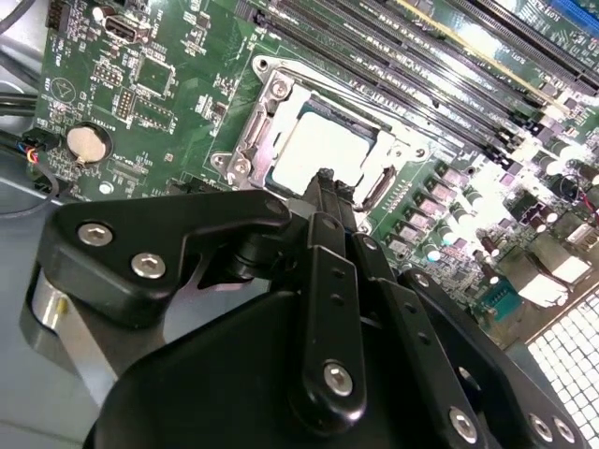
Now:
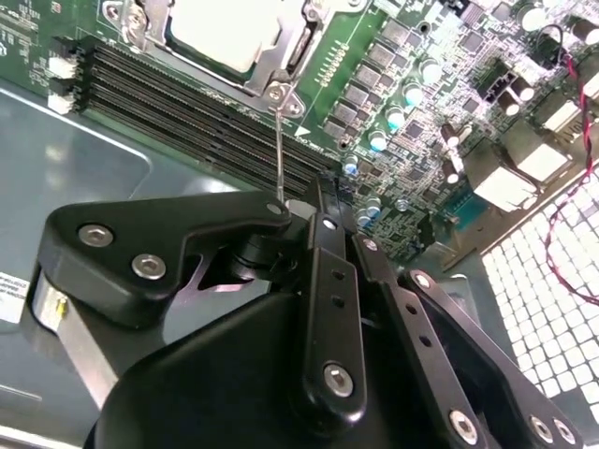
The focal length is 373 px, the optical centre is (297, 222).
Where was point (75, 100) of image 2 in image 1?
hidden
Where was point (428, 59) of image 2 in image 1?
[473, 191]
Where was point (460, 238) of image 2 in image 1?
[500, 328]
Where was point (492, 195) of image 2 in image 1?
[529, 293]
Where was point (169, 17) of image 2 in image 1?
[272, 167]
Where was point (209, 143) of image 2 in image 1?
hidden
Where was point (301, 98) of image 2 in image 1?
[370, 222]
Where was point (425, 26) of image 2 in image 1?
[471, 169]
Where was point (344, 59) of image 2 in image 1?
[408, 192]
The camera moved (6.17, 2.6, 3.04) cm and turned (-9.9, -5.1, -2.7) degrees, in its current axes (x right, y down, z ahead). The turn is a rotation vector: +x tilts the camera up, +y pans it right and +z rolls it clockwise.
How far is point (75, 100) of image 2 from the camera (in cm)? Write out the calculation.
Same point in image 1: hidden, so can't triangulate
Depth by eye ≈ 18.7 cm
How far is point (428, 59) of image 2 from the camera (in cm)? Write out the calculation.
Same point in image 1: (473, 191)
Lens distortion: small
Without the rotation = (473, 191) rotated by (9.9, 5.1, 2.7) degrees = (524, 131)
Disparity in x = 524 - 428 = 96 px
Pixels from centre = 524 - 297 = 227 px
Depth = (focal length · move right - pixels from centre · move ahead) / disparity = (373 · 6.17 - 227 · 3.04) / 96 = (2301.41 - 690.08) / 96 = 1611.33 / 96 = 16.8 cm
